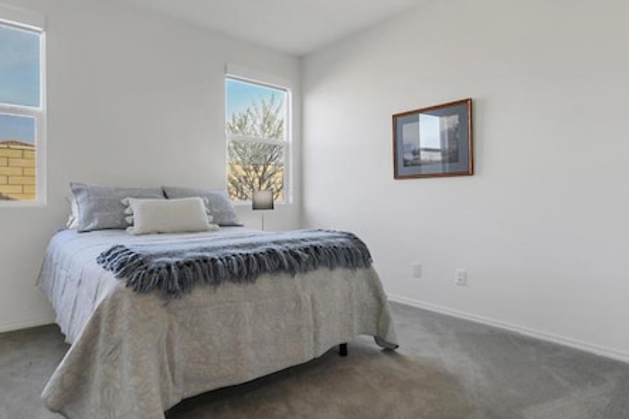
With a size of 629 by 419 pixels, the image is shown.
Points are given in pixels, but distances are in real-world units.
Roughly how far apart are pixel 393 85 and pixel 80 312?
9.78 ft

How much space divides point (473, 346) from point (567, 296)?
68 cm

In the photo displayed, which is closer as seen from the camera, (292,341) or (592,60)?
(292,341)

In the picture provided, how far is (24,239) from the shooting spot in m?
2.79

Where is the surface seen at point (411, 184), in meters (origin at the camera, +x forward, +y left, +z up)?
(3.47, -0.84, 0.22)

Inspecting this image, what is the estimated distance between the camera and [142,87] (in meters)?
3.32

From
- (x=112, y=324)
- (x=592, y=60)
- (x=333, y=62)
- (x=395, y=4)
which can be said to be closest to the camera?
(x=112, y=324)

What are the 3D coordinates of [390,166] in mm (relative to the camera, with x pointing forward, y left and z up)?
(3632, -690, 403)

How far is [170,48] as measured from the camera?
3.47 meters

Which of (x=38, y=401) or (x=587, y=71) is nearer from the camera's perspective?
(x=38, y=401)

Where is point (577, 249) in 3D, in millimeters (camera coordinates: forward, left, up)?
(2550, -1647, -248)

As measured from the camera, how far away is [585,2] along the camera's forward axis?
244 cm

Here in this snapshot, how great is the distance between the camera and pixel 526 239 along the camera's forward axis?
2785mm

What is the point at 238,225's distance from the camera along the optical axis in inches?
130

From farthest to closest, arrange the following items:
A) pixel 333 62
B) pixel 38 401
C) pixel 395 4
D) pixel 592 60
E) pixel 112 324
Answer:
pixel 333 62 → pixel 395 4 → pixel 592 60 → pixel 38 401 → pixel 112 324

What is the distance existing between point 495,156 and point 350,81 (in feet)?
5.46

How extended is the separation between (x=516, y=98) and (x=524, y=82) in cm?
11

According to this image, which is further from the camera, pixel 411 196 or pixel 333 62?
pixel 333 62

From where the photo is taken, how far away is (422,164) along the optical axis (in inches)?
132

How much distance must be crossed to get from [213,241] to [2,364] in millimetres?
1395

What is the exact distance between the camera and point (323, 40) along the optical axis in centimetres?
405

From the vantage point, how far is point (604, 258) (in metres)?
2.45

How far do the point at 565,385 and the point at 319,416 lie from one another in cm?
127
